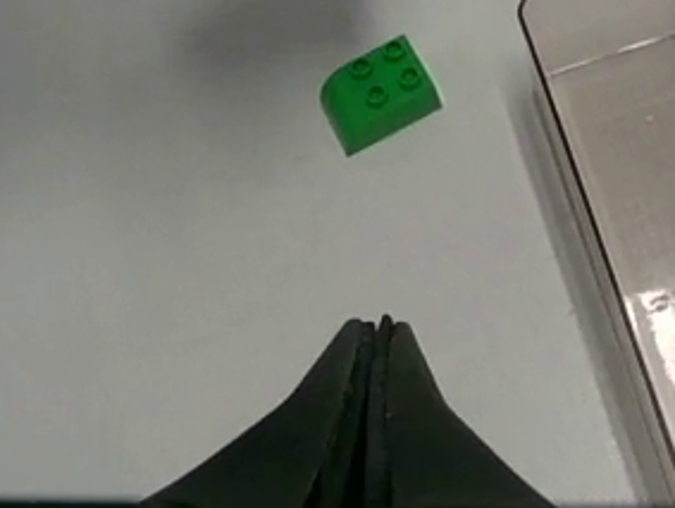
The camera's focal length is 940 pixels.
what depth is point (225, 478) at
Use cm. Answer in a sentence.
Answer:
Point (225, 478) sits about 8.6 centimeters away.
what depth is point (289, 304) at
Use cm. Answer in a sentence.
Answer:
Point (289, 304) sits about 39.8 centimeters away.
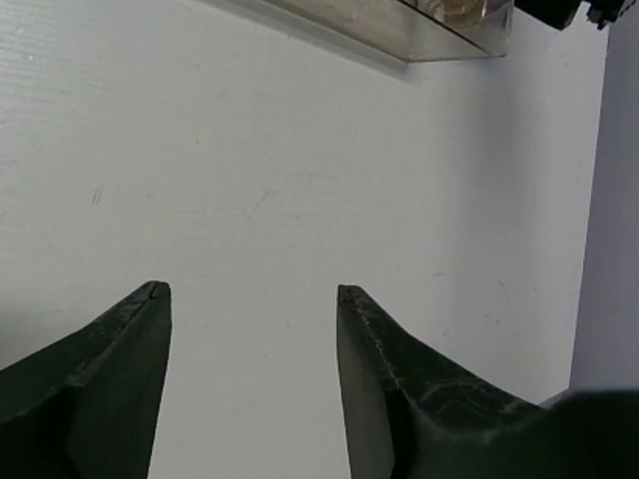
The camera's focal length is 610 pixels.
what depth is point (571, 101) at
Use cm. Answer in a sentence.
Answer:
Point (571, 101) sits about 65.4 centimeters away.
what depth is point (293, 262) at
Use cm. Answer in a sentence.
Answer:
Point (293, 262) sits about 34.6 centimeters away.
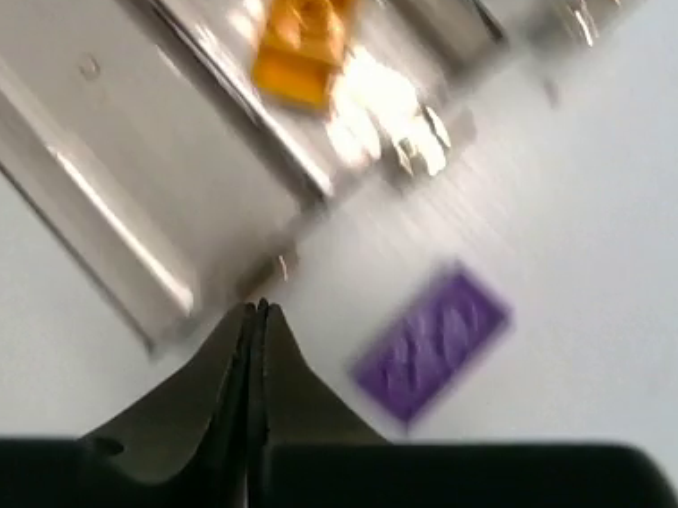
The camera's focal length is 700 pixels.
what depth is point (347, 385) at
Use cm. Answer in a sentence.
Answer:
Point (347, 385) sits about 30.2 centimeters away.
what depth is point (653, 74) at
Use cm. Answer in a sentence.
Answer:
Point (653, 74) sits about 29.4 centimeters away.
